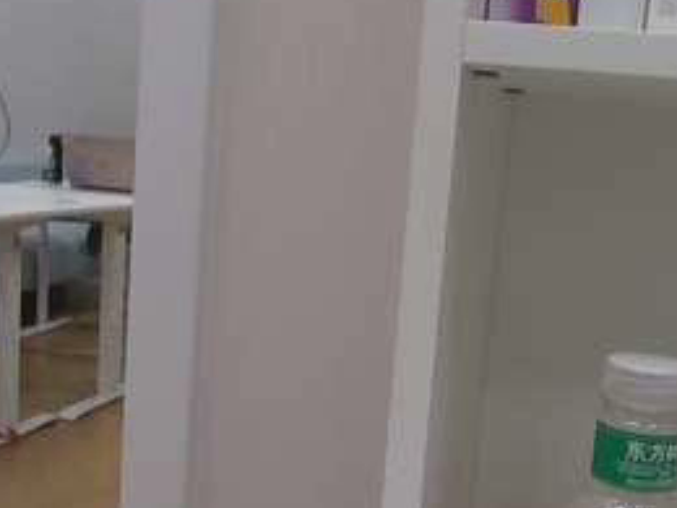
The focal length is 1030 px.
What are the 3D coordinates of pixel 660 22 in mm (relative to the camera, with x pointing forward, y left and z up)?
(463, -146, 105)

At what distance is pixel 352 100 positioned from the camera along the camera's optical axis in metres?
0.700

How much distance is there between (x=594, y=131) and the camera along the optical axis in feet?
2.140

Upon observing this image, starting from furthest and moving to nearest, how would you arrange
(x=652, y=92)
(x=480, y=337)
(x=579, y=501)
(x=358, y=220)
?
(x=358, y=220) → (x=480, y=337) → (x=652, y=92) → (x=579, y=501)

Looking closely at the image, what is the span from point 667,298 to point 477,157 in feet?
0.695

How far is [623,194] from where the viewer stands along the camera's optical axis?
0.651 metres

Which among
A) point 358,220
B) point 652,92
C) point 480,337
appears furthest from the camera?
point 358,220

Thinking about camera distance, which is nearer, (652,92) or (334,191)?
(652,92)

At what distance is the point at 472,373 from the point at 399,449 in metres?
0.168

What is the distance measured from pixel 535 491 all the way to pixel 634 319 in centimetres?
13.5

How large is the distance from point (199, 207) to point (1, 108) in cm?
454.7

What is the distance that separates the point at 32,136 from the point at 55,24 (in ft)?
2.132

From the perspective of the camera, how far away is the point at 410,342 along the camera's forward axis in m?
0.448

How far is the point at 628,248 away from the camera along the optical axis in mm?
654

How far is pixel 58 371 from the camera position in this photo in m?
3.974

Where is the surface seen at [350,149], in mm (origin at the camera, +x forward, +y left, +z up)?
(704, -9, 71)

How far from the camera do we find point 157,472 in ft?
2.455

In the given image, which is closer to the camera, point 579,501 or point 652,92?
point 579,501

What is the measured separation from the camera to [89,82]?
589.1cm

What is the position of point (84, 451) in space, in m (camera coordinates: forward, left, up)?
(3.122, 0.768, -0.602)

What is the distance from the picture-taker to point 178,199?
72.5 centimetres

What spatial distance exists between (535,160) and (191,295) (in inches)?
10.07
